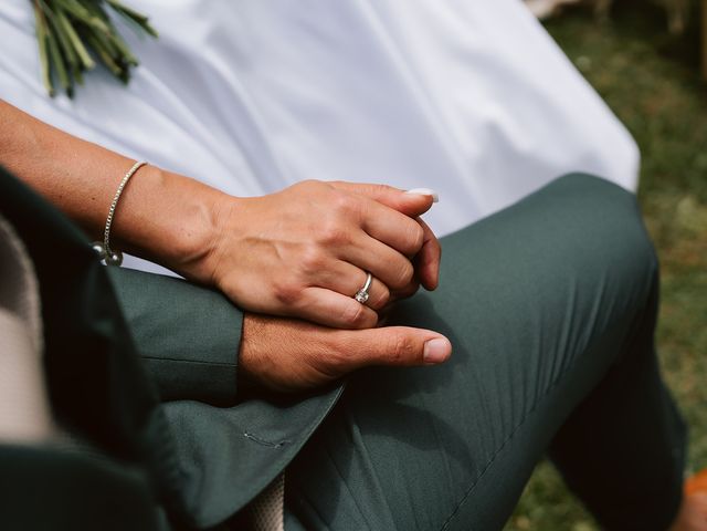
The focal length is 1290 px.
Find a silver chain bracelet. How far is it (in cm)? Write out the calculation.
Position in the image: (106, 232)
Edge pixels: (106, 264), (135, 163)
Size in the image = √((135 - 106)² + (264 - 163)²) = 105 px
Actual size ≈ 5.6 cm
Distance = focal length × actual size / size in the image = 1290 × 5.6 / 105 = 68.8 cm
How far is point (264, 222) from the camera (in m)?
0.653
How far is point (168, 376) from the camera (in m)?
0.622
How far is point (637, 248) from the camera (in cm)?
74.6
